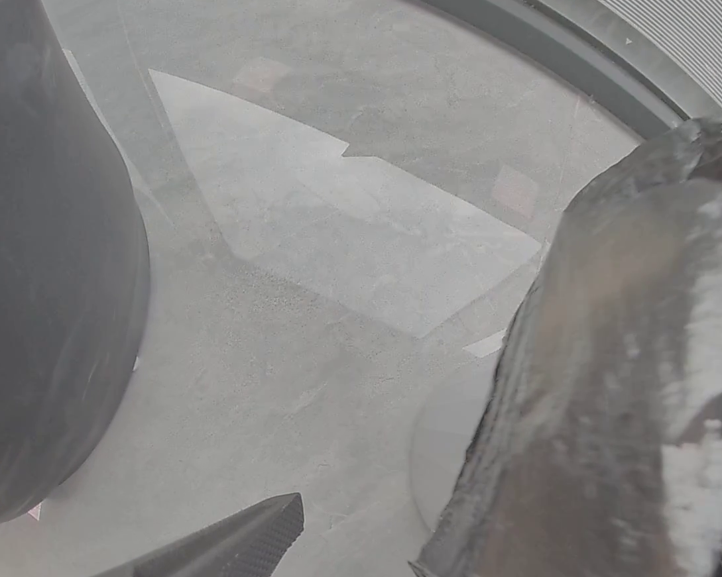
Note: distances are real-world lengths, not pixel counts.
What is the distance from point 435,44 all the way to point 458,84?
0.266ft

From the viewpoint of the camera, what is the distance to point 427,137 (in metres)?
0.349

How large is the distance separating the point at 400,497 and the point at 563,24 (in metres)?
0.677

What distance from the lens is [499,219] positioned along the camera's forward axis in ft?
1.072

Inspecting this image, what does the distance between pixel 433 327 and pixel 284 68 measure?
1.060 feet

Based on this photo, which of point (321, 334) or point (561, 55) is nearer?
point (321, 334)

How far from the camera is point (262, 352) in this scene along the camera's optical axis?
26.8 centimetres

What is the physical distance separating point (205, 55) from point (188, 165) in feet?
0.510

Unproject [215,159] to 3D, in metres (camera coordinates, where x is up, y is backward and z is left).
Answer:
(0.119, -0.316, 0.139)

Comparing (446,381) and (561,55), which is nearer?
(446,381)

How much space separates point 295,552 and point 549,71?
666 mm

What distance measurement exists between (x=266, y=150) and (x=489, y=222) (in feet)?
0.740

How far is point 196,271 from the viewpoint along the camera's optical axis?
11.13 inches

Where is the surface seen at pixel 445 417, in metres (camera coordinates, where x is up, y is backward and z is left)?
(-0.105, -0.259, -0.065)

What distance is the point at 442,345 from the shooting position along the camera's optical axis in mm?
281

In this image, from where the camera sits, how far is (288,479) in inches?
9.38

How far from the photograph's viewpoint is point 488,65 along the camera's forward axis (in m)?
0.407

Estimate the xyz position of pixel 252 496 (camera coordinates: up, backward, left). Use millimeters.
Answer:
(-149, -233, 88)

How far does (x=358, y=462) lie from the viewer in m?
0.246

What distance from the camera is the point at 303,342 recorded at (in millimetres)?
273

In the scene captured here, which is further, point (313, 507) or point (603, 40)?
point (603, 40)
